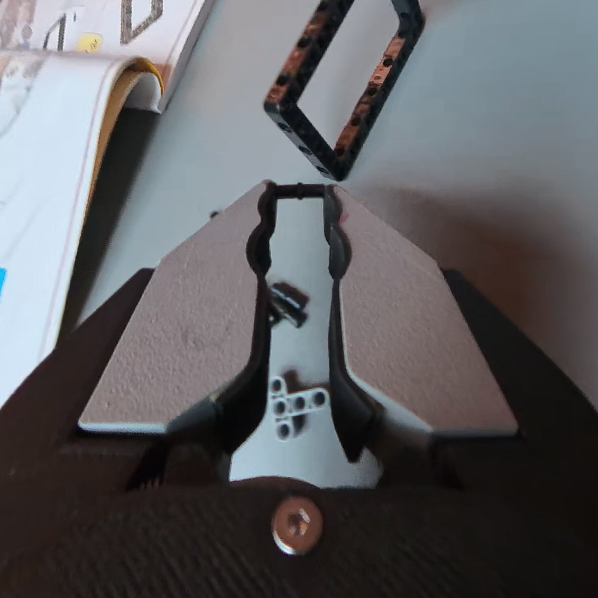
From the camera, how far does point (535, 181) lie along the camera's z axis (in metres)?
0.16

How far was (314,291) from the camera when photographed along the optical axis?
0.596 ft

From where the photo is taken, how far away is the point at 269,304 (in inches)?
7.14

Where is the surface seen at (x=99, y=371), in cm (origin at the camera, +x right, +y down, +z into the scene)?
(-3.4, 1.1, 7.6)

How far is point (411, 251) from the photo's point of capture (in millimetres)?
100

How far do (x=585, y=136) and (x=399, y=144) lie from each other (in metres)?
0.07

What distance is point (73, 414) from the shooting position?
7.0cm

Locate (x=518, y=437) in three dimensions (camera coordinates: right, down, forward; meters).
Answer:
(0.032, 0.019, 0.067)

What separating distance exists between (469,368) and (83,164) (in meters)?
0.20

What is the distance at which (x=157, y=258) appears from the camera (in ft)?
0.69

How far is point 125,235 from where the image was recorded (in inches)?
8.66

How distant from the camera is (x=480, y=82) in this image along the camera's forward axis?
0.17 m

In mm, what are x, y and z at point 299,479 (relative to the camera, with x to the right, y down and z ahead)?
(0, 64, 173)

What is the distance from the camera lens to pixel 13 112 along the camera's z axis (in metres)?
0.21
